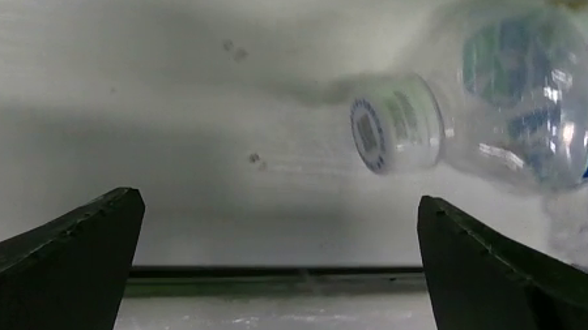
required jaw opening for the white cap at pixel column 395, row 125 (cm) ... 3
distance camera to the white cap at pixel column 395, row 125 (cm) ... 15
